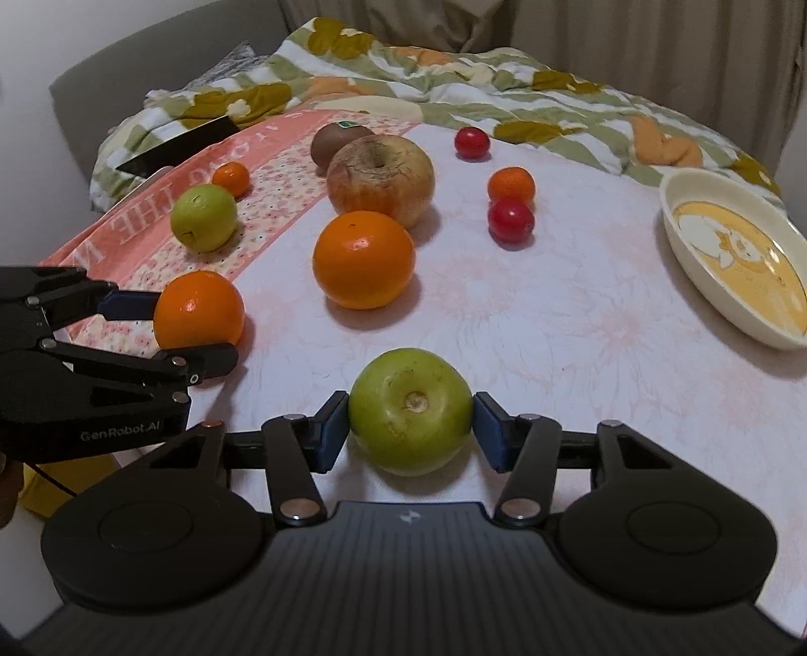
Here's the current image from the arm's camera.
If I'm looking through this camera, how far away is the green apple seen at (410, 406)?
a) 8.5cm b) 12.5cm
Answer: b
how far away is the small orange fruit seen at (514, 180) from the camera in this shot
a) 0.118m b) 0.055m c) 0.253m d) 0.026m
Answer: c
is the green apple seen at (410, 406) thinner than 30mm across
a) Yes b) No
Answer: b
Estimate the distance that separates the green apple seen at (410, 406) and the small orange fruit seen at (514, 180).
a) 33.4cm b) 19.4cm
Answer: b
